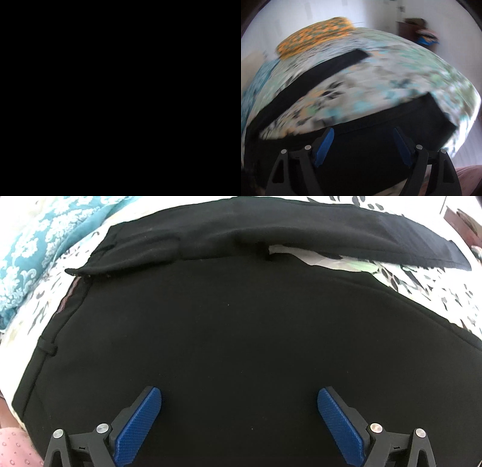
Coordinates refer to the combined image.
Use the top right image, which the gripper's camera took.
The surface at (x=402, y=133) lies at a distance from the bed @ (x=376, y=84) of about 0.095 m.
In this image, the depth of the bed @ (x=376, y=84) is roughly 0.156 m.
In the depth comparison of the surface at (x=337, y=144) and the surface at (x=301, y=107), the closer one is the surface at (x=337, y=144).
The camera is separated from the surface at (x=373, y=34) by 0.373 m.
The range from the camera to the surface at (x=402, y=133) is 0.088 m.
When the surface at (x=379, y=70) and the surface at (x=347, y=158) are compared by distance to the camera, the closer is the surface at (x=347, y=158).
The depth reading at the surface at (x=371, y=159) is 0.094 m.
